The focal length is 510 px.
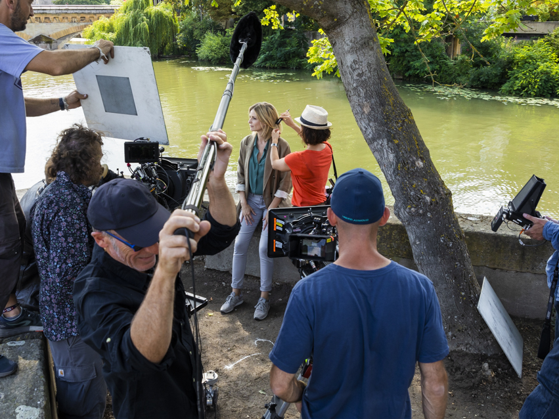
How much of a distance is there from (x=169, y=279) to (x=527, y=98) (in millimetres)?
20490

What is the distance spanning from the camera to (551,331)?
12.1 ft

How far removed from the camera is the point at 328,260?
2829 mm

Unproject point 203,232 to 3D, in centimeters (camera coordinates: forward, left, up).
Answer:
(143, 21, -7)

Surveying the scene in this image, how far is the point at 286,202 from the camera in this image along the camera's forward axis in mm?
4347

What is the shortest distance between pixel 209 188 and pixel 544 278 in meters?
2.90

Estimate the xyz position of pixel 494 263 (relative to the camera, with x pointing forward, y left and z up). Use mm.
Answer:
(3883, -1618, -404)

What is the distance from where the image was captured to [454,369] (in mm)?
3472

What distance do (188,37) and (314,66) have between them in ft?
43.5

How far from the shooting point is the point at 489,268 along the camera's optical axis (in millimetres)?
3917

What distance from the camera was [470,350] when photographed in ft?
11.6

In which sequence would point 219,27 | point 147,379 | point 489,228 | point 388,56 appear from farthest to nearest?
point 219,27 > point 388,56 > point 489,228 > point 147,379

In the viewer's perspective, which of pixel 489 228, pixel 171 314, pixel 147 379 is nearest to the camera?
pixel 171 314

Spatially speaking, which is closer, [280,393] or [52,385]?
[280,393]

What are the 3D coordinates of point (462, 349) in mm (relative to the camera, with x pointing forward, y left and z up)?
(3547, -1259, -963)

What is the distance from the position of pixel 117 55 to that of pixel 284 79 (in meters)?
21.5

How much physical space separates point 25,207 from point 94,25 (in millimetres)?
29767

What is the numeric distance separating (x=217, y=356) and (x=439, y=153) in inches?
346

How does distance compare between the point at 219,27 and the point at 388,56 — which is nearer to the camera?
the point at 388,56

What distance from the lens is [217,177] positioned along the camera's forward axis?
6.88ft

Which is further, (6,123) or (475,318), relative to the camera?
(475,318)

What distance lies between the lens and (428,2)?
68.9ft

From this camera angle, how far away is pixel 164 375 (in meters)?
1.75
